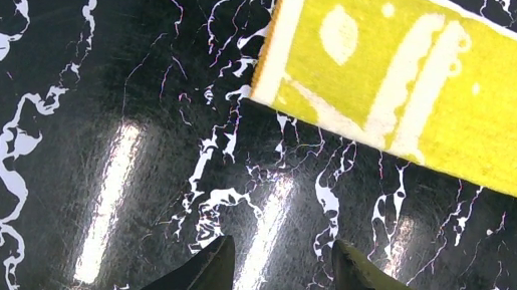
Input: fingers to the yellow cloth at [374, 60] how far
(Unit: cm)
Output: approx 19.6 centimetres
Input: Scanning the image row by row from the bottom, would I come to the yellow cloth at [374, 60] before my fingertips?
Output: no
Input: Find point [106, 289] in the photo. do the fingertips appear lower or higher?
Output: higher
